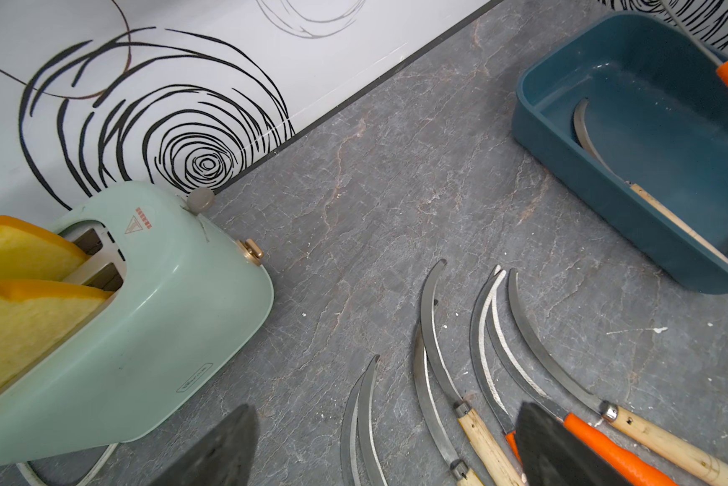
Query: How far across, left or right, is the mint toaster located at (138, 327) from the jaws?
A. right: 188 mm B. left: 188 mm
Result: B
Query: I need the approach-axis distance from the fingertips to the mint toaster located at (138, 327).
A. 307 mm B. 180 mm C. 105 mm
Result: C
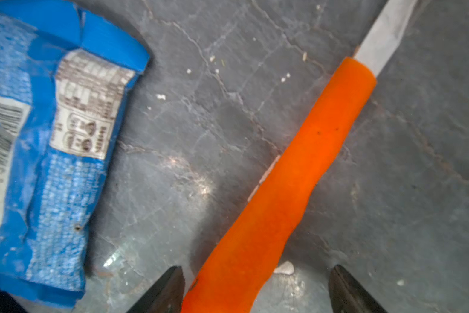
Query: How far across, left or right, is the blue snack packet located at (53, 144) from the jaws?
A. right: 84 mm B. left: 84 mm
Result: B
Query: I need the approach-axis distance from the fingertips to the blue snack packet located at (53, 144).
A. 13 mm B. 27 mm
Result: A
